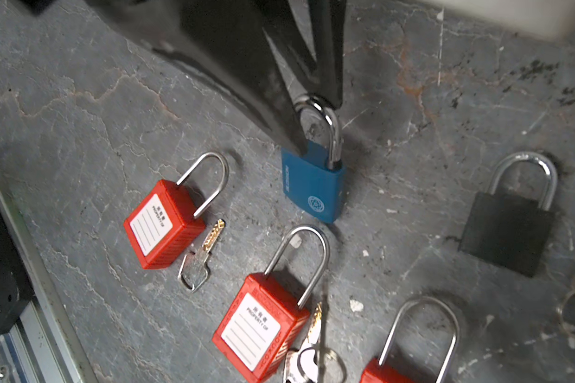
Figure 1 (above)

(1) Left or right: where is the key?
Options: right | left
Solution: left
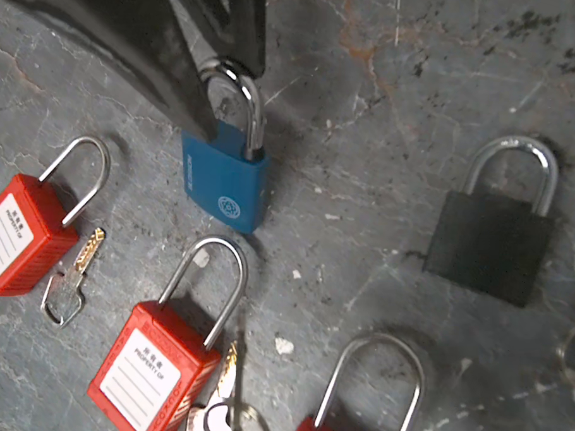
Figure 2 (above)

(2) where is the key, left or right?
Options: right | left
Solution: left
